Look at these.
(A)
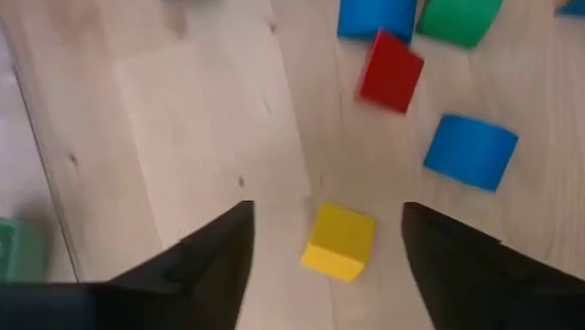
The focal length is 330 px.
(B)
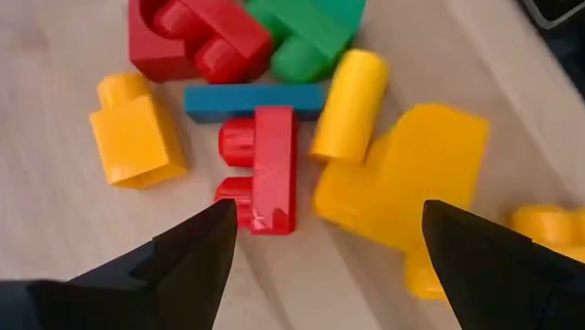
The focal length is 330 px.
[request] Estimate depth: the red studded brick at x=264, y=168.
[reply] 6.2 inches
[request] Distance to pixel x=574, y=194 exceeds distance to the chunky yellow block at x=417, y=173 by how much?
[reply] 2.5 inches
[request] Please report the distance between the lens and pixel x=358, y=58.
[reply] 6.7 inches
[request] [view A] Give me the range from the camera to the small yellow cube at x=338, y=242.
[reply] 6.8 inches
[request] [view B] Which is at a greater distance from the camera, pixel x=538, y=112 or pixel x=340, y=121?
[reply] Pixel x=538, y=112
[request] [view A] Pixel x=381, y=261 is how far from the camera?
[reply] 7.4 inches
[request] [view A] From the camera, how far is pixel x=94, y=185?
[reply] 7.9 inches
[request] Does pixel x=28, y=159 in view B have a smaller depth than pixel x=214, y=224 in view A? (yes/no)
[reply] No
